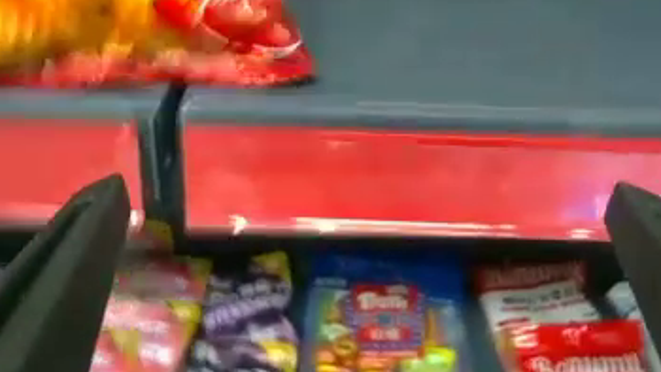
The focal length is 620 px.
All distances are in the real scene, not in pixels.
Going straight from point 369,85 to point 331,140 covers 0.03 meters.
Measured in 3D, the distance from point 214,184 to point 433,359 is 0.35 meters.
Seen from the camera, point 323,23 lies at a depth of 0.26 meters.
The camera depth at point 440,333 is 0.53 meters.
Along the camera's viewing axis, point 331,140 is 0.21 meters out.
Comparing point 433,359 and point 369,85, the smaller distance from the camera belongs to point 369,85.
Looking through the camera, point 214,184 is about 0.21 meters away.
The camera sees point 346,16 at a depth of 0.27 meters.
